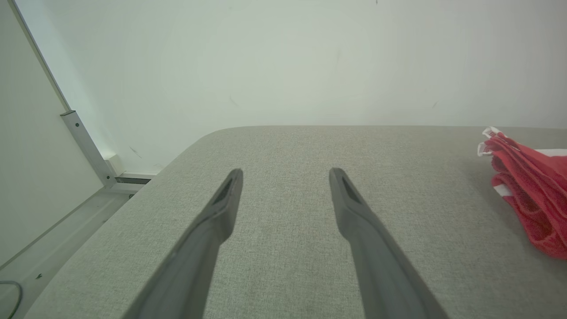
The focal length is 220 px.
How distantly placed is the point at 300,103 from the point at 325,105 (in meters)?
0.074

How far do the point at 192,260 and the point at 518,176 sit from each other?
0.996 ft

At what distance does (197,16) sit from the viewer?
1.883 feet

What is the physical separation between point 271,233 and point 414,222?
0.159m

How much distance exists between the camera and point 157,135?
2.627 feet

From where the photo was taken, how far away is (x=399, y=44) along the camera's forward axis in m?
0.528

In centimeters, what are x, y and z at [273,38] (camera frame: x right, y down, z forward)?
(-2.8, -34.9, 57.1)

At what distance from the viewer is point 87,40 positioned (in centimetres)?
65.9

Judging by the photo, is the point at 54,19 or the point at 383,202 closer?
the point at 383,202

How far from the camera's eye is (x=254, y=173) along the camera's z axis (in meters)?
0.341

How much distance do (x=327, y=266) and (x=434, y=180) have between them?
0.625 feet

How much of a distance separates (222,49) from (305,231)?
58.5 centimetres

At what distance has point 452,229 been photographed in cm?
22.1

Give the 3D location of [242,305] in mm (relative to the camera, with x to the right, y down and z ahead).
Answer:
(-37, 122, 188)

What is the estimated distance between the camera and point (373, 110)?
0.622 metres

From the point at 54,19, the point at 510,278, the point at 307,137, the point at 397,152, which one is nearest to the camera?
the point at 510,278

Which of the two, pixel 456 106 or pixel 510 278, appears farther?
pixel 456 106

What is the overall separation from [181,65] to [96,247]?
1.888 ft

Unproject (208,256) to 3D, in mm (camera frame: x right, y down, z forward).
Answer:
(-25, 29, 71)

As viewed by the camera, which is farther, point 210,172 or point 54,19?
point 54,19

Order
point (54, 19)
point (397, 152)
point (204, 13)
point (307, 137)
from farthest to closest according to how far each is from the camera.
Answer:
point (54, 19) → point (204, 13) → point (307, 137) → point (397, 152)

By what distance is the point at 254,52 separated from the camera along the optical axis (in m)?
0.595

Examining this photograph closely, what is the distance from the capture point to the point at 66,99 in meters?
0.726
